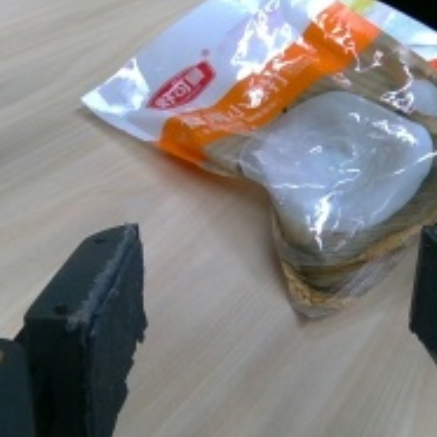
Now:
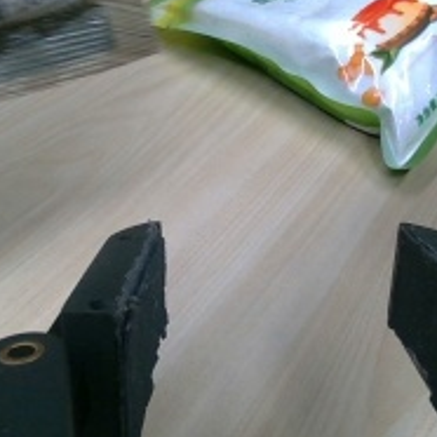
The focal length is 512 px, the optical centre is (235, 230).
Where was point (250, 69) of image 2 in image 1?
hidden
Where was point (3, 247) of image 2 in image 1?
hidden
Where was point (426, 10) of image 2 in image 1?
out of view
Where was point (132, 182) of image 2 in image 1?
[196, 221]
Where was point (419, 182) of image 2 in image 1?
out of view
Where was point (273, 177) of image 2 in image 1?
hidden
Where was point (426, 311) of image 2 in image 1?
on the gripper
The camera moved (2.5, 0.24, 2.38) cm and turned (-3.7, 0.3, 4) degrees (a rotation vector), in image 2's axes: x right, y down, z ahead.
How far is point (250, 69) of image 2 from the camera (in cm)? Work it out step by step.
In image 1: hidden, so can't triangulate
Depth ≈ 29.8 cm
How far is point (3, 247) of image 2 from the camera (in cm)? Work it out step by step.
In image 1: hidden, so can't triangulate
Depth ≈ 20.5 cm
